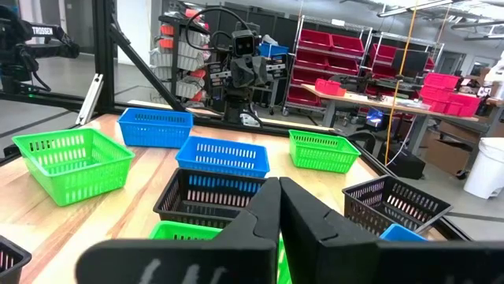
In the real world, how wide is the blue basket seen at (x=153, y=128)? Maybe 14.0 centimetres.
